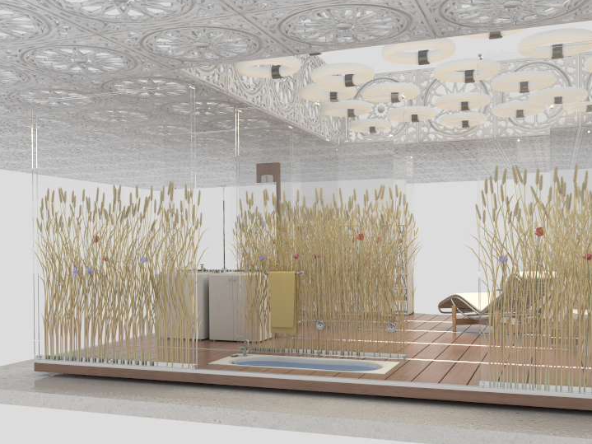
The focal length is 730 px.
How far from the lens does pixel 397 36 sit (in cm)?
600

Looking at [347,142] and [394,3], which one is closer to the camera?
[394,3]

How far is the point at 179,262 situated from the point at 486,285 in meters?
2.70

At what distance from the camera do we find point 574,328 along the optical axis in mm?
5556

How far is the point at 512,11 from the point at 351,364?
3499 millimetres

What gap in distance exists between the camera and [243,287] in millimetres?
7788

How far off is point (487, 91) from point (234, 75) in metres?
3.33

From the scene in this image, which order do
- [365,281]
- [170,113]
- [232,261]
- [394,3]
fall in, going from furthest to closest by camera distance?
1. [232,261]
2. [365,281]
3. [170,113]
4. [394,3]

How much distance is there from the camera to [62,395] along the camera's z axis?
20.5 feet

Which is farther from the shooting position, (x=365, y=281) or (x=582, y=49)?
(x=365, y=281)

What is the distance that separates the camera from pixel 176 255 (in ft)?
21.9

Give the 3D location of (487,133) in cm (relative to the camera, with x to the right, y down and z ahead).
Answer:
(148, -68, 581)

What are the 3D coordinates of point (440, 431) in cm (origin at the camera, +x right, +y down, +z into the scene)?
(102, 148, 518)

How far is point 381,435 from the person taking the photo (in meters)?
5.31

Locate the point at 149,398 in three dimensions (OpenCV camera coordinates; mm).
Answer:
(-1248, 1502, 6101)

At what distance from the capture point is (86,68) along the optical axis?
6.76 meters

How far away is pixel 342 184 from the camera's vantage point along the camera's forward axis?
7468mm

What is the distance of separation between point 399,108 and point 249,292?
2441 mm

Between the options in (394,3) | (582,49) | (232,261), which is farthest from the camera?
(232,261)

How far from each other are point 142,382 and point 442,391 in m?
2.81

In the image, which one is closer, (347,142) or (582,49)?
(582,49)

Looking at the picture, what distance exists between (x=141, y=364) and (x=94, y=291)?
858 millimetres

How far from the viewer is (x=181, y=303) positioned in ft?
21.8
